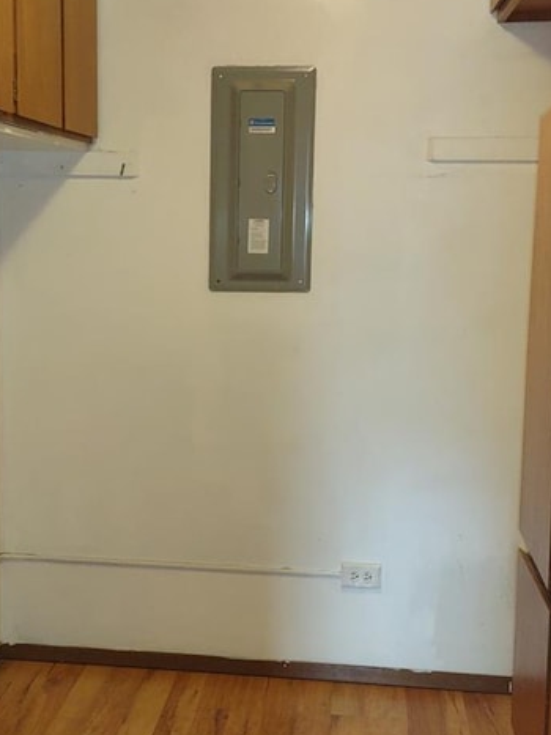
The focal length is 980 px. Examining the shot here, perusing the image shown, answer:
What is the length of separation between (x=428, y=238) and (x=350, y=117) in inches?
16.9

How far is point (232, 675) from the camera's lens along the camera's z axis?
3.11 metres

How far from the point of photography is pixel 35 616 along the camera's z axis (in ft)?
10.5

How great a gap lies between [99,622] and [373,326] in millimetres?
1314

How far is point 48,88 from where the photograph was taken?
2.52m

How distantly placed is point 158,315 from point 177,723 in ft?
3.99

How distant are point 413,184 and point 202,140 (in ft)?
2.13

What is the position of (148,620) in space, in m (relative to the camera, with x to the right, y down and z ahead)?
(-0.41, 0.83, 3.16)

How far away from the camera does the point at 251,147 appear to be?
115 inches

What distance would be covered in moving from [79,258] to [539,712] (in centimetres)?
185

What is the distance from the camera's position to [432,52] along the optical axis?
2881mm

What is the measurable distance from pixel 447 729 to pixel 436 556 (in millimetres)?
510

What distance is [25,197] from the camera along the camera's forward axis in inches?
119

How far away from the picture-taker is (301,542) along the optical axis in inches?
121

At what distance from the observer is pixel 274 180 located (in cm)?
294

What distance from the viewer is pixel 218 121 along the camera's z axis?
116 inches

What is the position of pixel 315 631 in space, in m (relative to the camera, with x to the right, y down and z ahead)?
(0.13, 0.84, 3.11)

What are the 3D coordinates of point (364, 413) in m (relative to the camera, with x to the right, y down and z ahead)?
(0.27, 0.14, 3.02)
